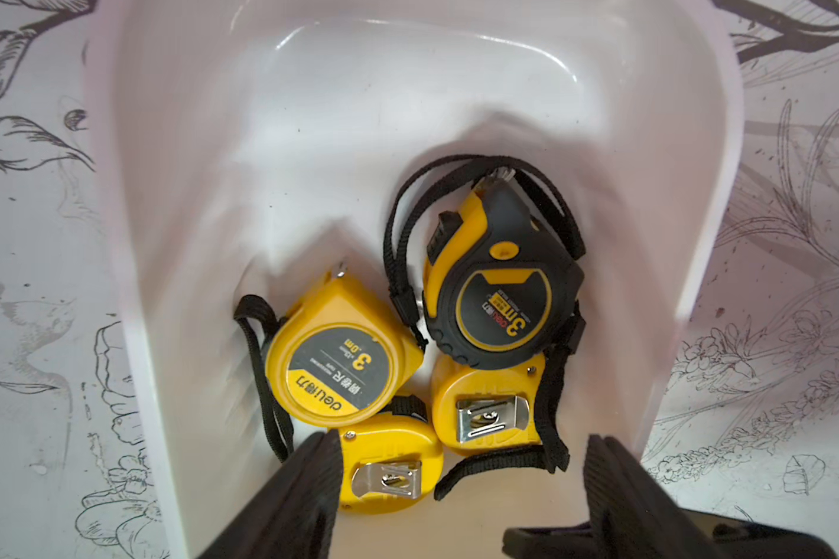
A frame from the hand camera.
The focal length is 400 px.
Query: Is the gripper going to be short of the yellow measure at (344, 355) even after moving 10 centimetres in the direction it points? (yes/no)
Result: no
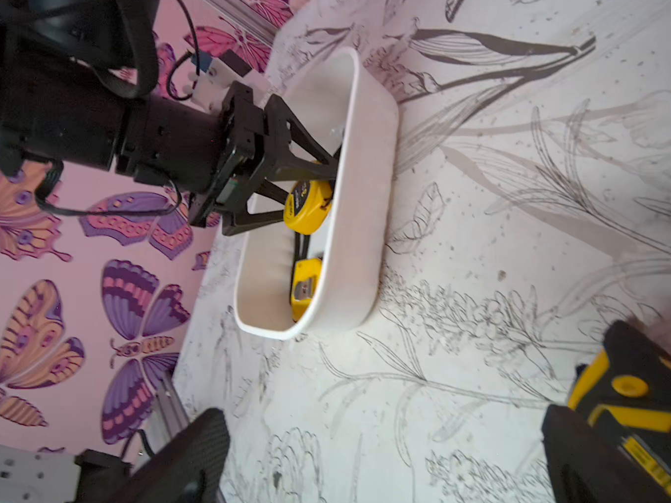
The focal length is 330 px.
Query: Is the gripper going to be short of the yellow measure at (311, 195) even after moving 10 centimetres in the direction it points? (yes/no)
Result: yes
